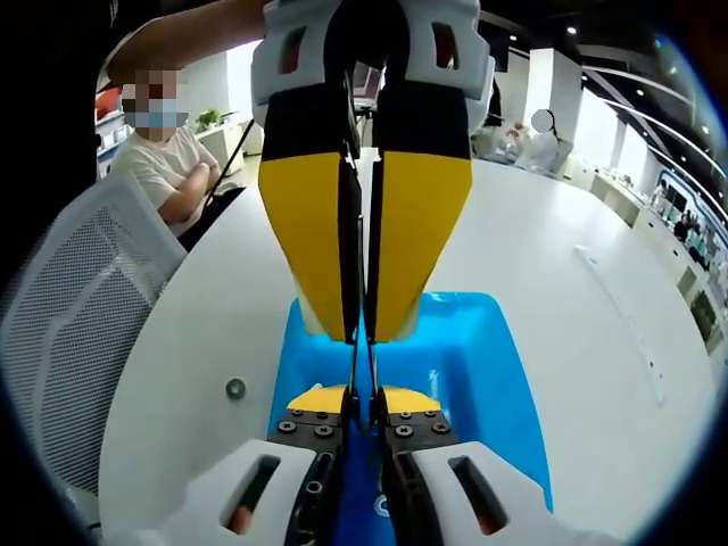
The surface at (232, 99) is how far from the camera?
Its depth is about 296.7 centimetres.
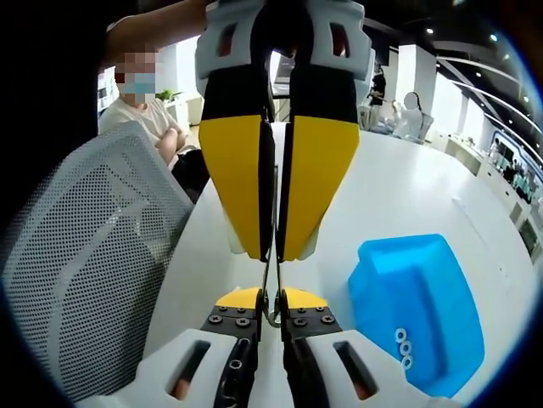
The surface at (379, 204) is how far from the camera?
Its depth is about 25.7 centimetres.
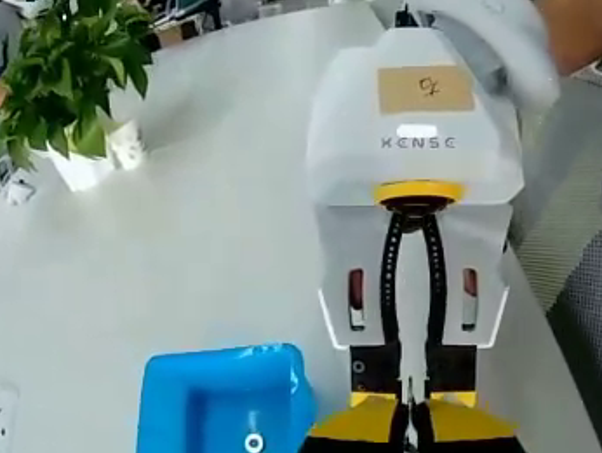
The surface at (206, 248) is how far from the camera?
Its depth is about 39.8 centimetres.
